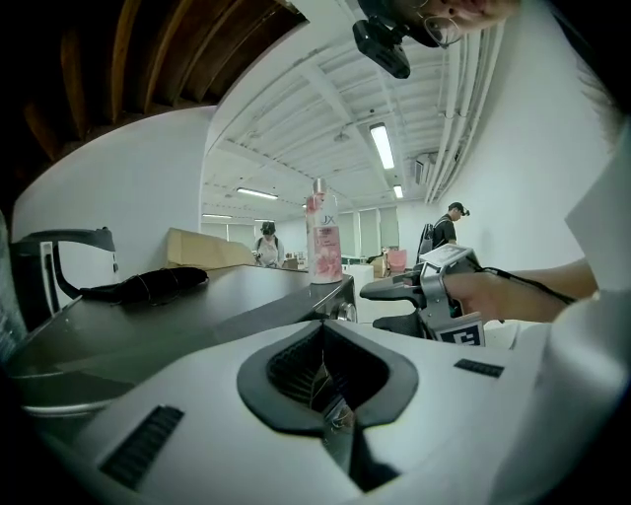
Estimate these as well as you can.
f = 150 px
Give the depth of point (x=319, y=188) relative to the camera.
0.29 m

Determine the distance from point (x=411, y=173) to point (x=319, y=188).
3.86 m

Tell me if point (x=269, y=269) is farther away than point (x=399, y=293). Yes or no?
yes

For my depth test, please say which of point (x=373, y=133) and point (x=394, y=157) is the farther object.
point (x=394, y=157)

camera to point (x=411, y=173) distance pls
2.94 m

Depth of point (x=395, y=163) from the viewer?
2.60 m

